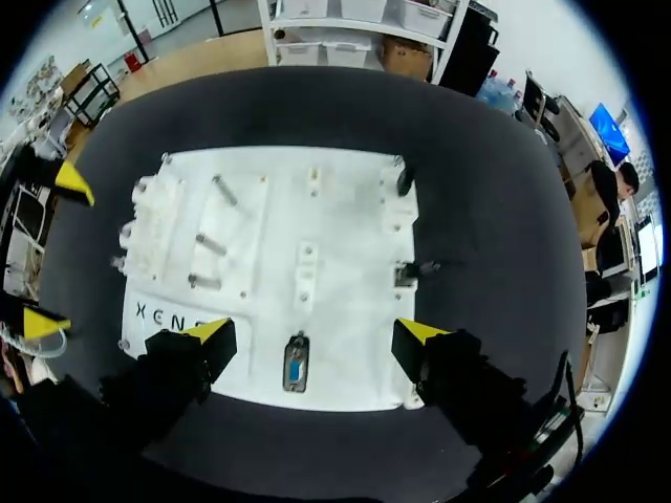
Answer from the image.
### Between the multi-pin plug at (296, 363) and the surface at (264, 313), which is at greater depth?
surface at (264, 313)

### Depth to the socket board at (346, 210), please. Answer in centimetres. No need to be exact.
20

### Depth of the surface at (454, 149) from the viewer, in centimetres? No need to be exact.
23

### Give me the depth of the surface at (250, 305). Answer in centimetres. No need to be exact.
17

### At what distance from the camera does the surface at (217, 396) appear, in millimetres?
149

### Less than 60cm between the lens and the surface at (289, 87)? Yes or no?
Yes

